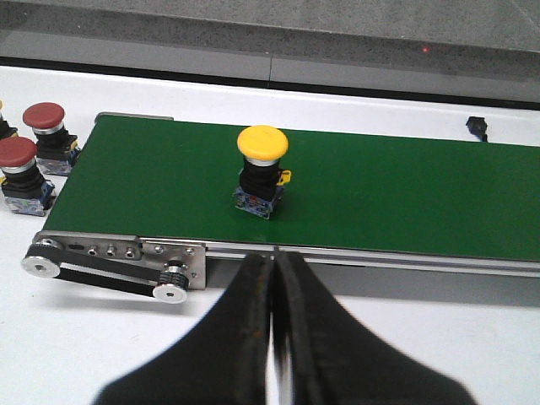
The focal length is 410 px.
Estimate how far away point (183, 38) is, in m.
0.554
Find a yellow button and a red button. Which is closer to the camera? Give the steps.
Yellow button: at (261, 143), depth ≈ 30.7 cm
Red button: at (44, 116), depth ≈ 40.8 cm
Depths: 30.7 < 40.8
Closer: yellow button
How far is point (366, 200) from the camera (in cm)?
37.2
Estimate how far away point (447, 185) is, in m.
0.394
